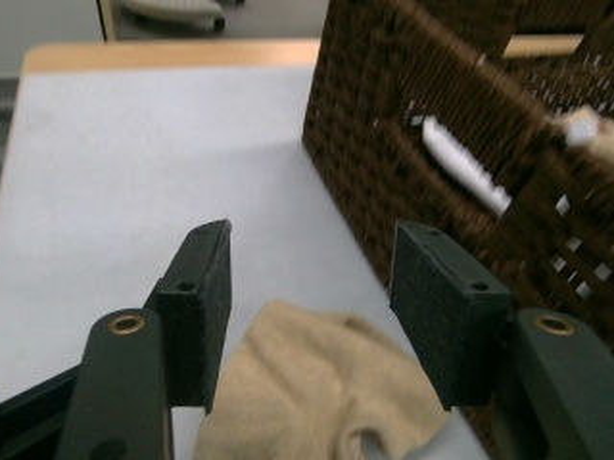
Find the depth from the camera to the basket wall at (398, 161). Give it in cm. 21.1 cm
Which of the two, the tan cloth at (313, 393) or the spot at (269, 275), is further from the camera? the spot at (269, 275)
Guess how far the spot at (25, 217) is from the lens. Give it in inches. 8.9 in
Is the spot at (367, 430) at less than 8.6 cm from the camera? no
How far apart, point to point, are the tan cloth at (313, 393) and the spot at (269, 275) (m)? 0.069 m
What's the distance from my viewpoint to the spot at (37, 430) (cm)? 5.7 cm
